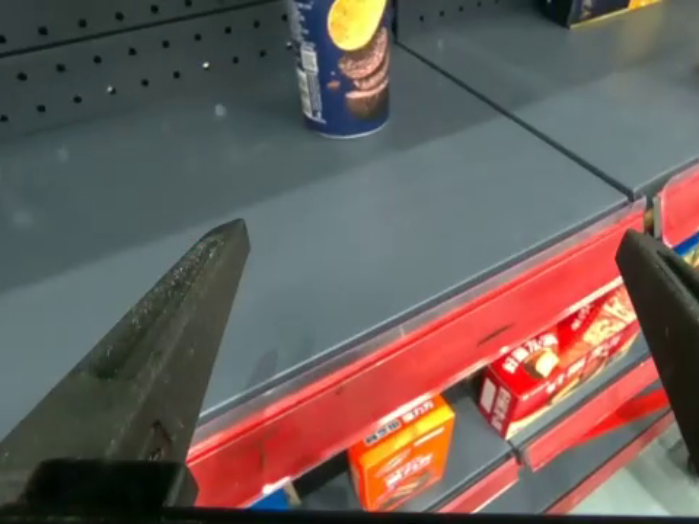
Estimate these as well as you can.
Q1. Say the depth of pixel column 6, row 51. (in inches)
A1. about 12 inches

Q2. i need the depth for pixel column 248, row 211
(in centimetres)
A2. about 27 centimetres

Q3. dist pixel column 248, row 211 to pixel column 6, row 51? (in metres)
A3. about 0.18 metres

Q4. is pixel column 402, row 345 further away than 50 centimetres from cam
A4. no

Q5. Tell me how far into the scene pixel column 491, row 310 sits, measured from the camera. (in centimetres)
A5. about 24 centimetres

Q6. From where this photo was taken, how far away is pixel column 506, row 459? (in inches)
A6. about 23 inches

